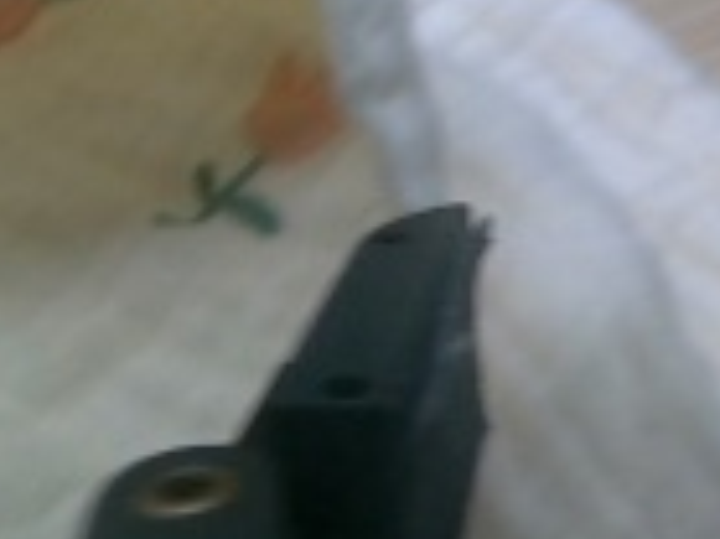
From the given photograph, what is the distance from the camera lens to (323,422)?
0.073 meters

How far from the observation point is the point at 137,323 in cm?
13.9

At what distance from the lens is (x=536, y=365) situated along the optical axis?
0.459 feet

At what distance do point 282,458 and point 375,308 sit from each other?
0.015m

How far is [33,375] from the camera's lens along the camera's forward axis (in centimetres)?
13.5

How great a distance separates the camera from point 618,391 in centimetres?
13.4

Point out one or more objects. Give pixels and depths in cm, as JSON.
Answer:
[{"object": "cloth", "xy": [634, 380], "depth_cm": 13.2}]

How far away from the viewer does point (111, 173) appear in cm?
14.2

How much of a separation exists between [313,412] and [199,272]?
7.1 cm

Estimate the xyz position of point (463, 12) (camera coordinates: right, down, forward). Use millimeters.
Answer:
(17, -42, 185)

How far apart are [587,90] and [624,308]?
2.13 inches

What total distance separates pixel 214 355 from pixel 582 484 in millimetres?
46

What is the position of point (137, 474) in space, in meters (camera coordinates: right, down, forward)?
(-0.013, 0.013, 0.074)

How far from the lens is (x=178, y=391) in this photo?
137 mm

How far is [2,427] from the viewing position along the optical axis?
131 mm
